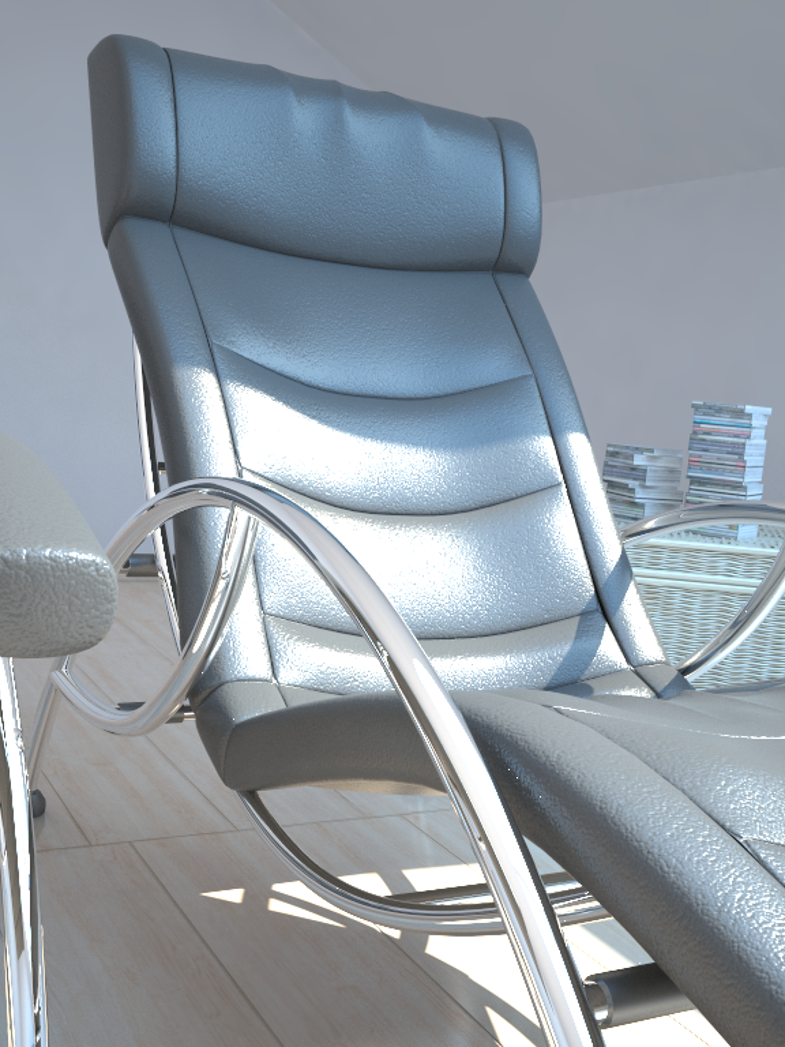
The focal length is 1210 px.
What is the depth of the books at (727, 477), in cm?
270.7
